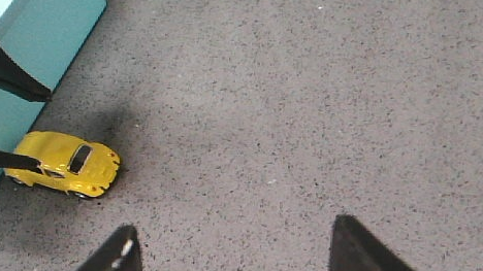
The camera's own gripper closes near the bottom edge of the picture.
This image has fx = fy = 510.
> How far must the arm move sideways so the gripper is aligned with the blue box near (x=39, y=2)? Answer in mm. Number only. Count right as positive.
-184
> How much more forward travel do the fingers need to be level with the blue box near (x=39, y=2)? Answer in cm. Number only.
38.2
